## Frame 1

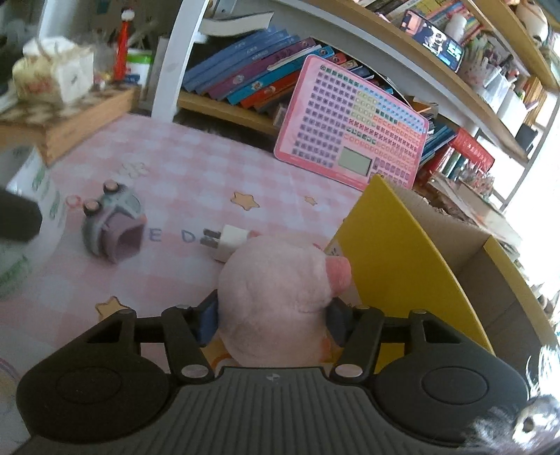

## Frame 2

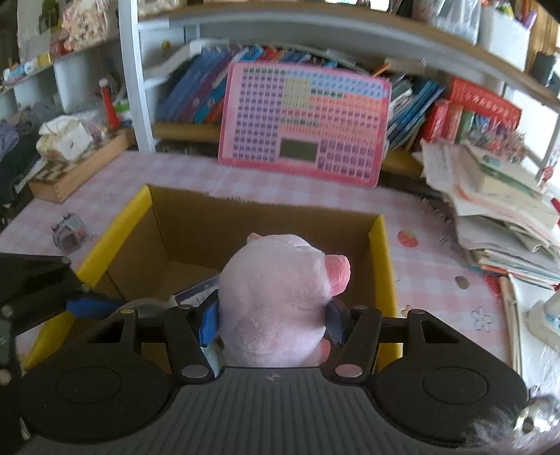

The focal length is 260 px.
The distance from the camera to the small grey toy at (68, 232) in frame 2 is 12.3 inches.
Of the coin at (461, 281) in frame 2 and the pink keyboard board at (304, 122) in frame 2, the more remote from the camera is the pink keyboard board.
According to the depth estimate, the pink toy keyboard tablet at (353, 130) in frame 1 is 18.0 inches from the camera.
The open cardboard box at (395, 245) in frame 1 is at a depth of 6.3 inches.
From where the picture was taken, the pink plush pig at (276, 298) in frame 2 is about 4.4 inches away.
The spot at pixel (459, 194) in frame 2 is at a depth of 12.5 inches.
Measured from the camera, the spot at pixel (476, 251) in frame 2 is 12.5 inches away.
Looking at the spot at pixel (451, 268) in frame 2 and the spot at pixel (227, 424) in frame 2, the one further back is the spot at pixel (451, 268) in frame 2.
